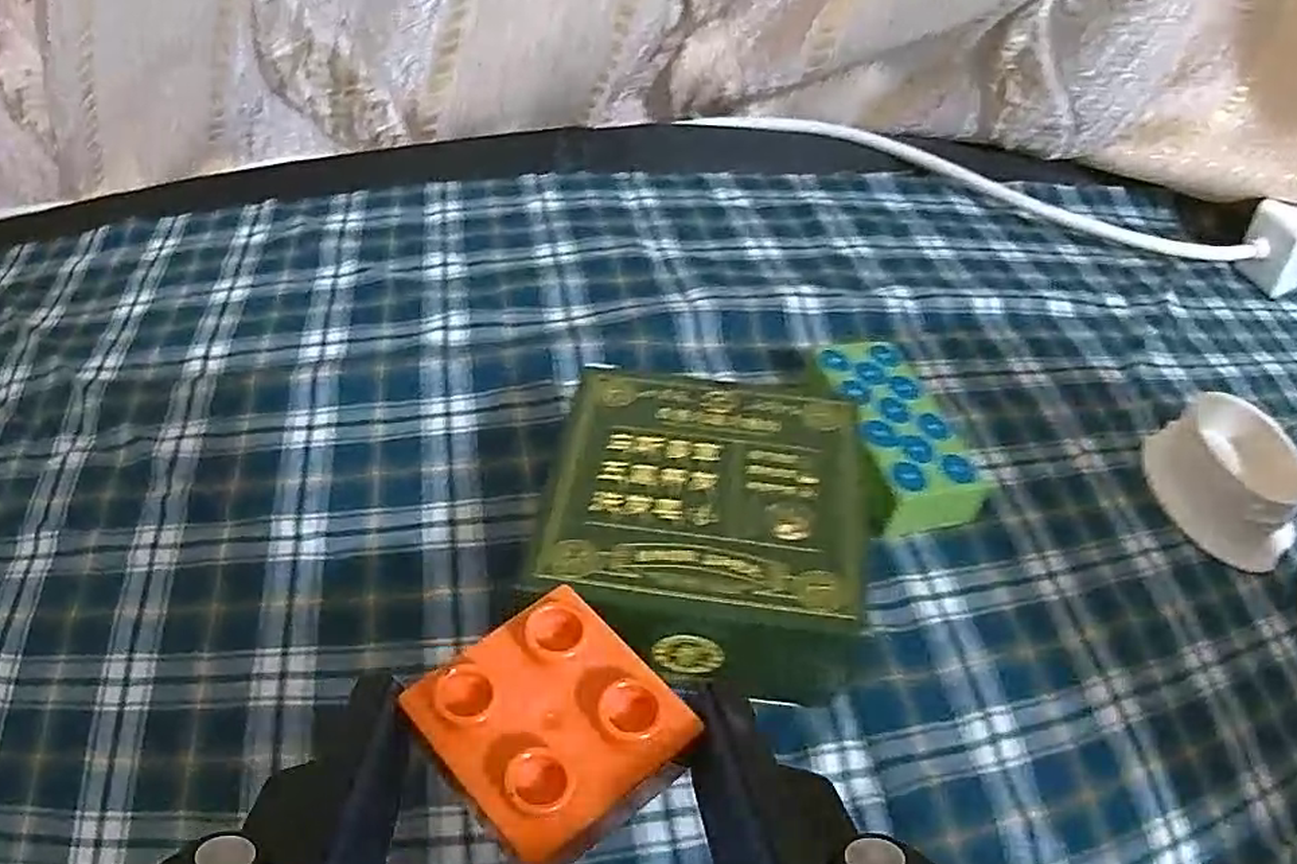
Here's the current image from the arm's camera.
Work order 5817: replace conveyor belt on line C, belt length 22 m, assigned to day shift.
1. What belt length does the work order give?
22 m
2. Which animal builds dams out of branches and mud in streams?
The beaver
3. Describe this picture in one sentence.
A black two-fingered gripper is over a blue-green plaid cloth with an orange studded block, a dark green box with gold print, a light green block with blue dots, a white spool-like object and a white cable.
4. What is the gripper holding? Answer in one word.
Block
5. narrower than 7.3 centimetres, the orange brick at column 550, row 744?
yes
